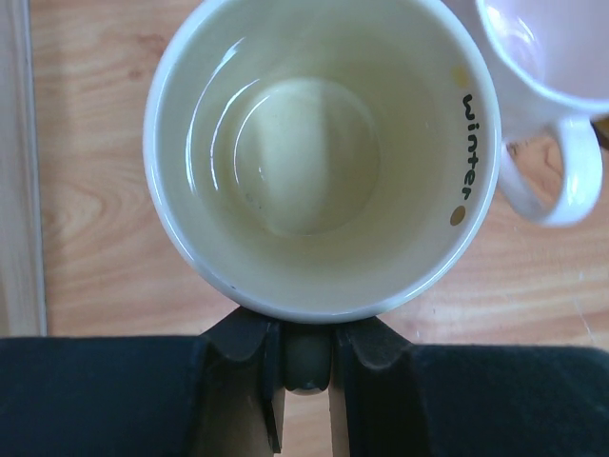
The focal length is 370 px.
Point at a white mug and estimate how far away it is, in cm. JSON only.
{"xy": [314, 152], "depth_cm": 14.4}
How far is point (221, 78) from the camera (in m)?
0.110
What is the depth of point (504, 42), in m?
0.205
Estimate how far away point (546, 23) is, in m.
0.193
